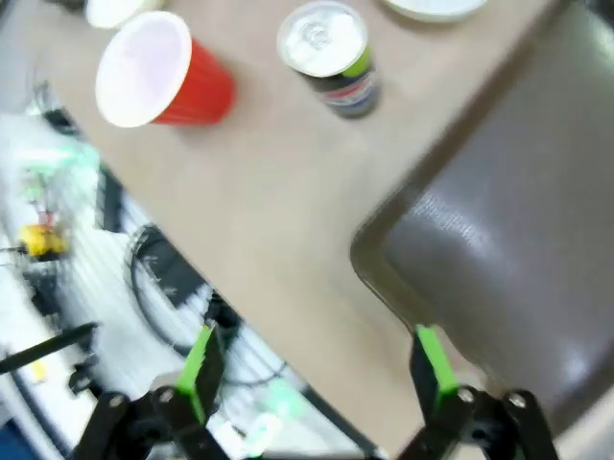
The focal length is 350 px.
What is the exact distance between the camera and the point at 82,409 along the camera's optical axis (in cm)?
54.8

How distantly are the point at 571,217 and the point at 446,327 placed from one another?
0.150 m

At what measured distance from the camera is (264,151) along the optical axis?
321mm

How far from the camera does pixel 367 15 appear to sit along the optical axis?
10.95 inches

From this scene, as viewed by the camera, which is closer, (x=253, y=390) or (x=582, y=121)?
(x=582, y=121)

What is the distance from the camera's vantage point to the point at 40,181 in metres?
0.573

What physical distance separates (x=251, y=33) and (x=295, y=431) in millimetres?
536

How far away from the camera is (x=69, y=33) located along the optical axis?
389 millimetres

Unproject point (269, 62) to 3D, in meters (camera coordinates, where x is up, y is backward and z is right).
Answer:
(0.170, -0.309, -0.042)

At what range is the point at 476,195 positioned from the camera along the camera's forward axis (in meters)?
0.269

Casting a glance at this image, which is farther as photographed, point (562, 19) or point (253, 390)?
point (253, 390)

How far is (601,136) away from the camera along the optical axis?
22.7 centimetres

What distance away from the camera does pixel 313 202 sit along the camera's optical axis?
31.3cm

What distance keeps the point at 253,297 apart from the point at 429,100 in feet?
0.815

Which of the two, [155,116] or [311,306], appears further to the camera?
[311,306]

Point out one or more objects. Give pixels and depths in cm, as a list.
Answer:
- can (332,53): 18.2 cm
- cup (162,72): 24.1 cm

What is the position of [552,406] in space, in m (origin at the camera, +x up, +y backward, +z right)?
(-0.167, -0.256, 0.236)

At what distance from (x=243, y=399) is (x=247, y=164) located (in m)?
0.386
